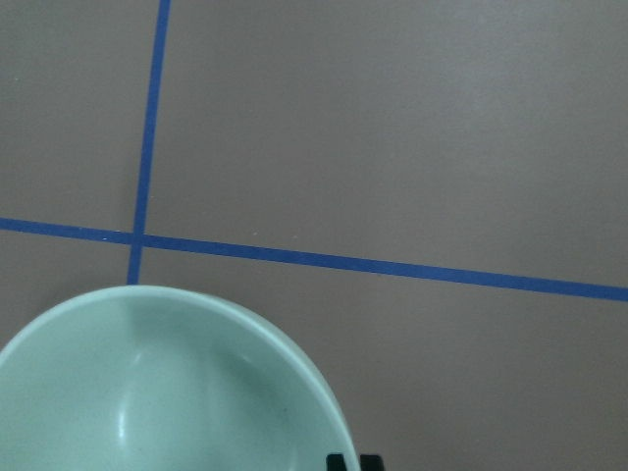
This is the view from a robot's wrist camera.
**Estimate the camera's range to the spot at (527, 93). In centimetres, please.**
It's roughly 34.7 cm from the lens.

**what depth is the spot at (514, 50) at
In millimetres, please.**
That's 351 mm.

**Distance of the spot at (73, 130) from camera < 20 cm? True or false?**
False

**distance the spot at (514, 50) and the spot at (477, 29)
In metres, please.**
0.033 m or so.

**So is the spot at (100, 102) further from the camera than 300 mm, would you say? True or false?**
True

